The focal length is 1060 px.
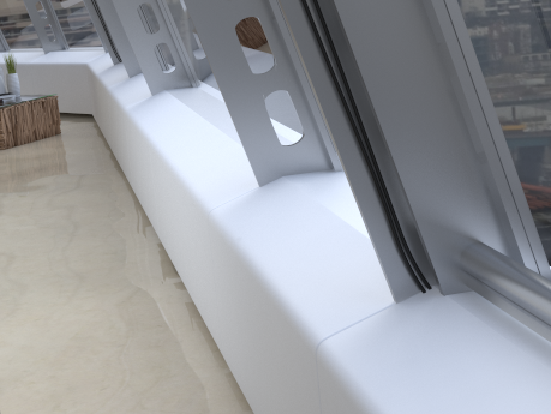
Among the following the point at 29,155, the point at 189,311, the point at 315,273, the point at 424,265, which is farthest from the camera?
the point at 29,155

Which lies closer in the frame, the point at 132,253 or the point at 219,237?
the point at 219,237

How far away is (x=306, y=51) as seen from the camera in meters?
2.42

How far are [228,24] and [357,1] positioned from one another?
1.62 meters

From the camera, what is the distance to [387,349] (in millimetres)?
2391

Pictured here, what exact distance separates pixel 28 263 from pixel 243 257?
2.90m

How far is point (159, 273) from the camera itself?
5573 mm

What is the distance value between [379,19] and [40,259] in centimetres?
409

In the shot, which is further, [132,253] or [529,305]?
[132,253]

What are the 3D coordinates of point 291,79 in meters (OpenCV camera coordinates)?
(0.06, -0.48, 3.99)

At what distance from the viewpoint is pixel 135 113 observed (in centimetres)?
698

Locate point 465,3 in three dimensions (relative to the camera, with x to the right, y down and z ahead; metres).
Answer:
(0.39, -0.42, 2.21)

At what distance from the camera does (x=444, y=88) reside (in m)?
2.42

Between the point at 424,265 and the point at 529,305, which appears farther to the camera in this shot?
the point at 424,265

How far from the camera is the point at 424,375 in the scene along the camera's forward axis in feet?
7.29

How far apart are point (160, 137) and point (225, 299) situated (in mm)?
2109

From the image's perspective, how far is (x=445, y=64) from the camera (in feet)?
7.89

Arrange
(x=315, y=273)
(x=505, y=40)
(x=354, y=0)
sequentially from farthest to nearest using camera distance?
(x=315, y=273)
(x=354, y=0)
(x=505, y=40)

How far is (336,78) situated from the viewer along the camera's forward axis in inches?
95.6

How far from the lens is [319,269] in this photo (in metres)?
3.01

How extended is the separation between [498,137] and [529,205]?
0.17 metres

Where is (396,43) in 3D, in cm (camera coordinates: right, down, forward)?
(27, -36, 237)

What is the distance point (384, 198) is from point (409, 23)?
423mm
